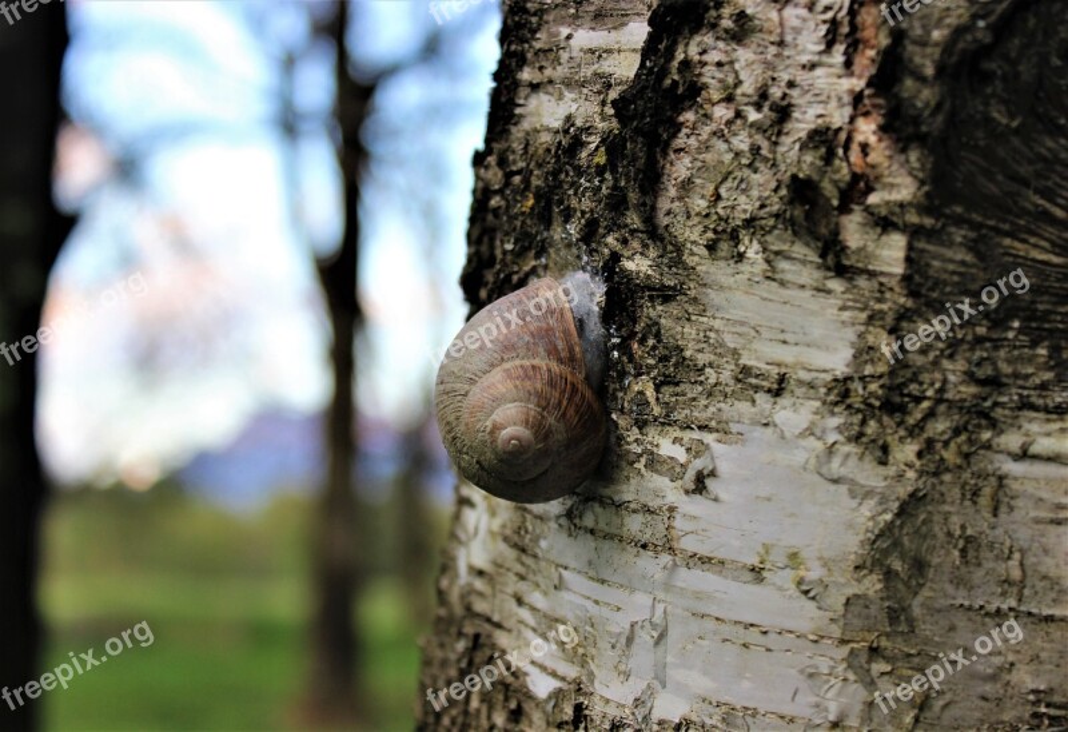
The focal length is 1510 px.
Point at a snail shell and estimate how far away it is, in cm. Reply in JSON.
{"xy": [527, 392], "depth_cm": 25.7}
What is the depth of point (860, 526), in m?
0.228
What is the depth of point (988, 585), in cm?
22.4
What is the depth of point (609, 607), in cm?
24.8
